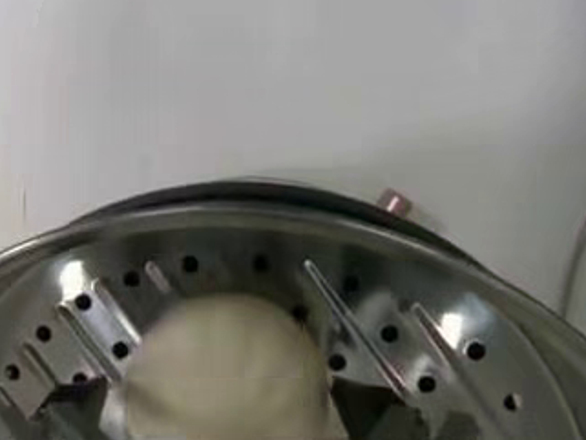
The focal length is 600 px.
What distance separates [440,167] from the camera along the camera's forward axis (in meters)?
0.379

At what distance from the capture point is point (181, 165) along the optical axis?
37.2cm

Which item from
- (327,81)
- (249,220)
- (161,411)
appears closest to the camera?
(249,220)

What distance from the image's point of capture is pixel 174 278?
235mm

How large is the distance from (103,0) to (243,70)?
97 mm

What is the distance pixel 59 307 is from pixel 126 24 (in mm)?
202

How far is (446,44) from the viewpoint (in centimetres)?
37.2

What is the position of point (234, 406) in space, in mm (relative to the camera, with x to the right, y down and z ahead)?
(-23, 73, 230)

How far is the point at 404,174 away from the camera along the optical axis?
379mm

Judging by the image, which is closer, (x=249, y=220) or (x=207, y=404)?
(x=249, y=220)

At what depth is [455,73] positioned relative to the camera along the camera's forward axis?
0.374 meters

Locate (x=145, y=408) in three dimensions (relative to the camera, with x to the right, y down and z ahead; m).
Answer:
(-0.059, 0.075, 0.228)

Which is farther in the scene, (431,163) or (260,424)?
(431,163)

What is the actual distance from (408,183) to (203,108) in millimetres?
133

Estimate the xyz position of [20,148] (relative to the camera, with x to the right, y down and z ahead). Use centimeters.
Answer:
(-17.6, -4.7, 36.7)

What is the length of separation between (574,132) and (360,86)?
0.126 m

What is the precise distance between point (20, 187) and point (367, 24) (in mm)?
238

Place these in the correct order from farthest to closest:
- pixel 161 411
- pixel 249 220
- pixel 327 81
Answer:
pixel 327 81 > pixel 161 411 > pixel 249 220

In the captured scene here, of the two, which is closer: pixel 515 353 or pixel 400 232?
pixel 400 232

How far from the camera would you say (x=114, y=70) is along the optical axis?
363mm

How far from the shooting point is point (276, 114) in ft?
1.218

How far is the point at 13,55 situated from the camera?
0.359m

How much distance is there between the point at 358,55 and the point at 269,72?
0.053 meters
